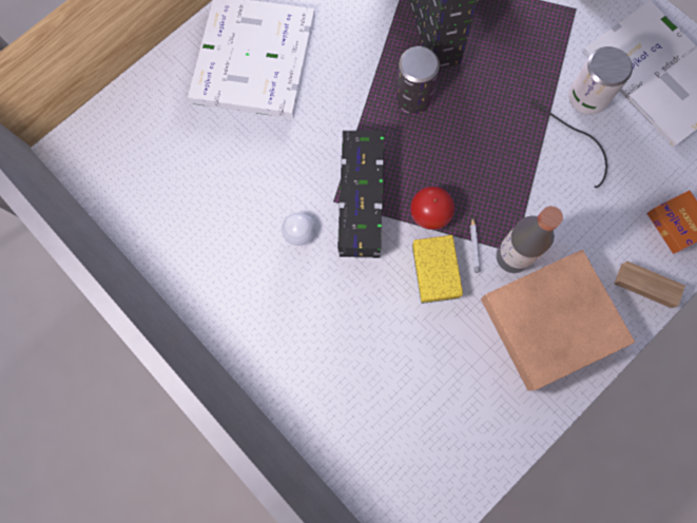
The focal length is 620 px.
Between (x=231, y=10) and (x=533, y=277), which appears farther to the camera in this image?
(x=231, y=10)

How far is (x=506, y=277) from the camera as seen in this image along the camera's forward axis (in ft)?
3.470

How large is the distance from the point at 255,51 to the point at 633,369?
4.172ft

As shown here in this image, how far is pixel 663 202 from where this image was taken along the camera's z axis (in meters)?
1.048

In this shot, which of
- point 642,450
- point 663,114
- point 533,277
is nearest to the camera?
point 533,277

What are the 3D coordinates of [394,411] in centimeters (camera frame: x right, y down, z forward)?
(7.5, 24.3, 101.4)

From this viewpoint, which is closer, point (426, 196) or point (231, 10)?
point (426, 196)

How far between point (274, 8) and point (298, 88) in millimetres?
164

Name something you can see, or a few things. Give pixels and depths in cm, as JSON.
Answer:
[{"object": "sponge", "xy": [437, 269], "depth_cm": 103.0}, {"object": "box", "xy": [556, 321], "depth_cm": 98.8}]

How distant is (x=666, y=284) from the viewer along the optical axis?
1021mm

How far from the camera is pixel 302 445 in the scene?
3.304ft

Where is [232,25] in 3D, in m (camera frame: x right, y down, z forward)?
(-0.216, -0.439, 1.155)

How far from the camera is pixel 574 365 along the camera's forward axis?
972mm

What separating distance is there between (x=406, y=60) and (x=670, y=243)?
53.9cm

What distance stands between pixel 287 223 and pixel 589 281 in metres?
0.500

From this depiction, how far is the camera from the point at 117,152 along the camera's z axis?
1.133m

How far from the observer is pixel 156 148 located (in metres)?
1.132

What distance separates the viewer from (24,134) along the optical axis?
1.152 m
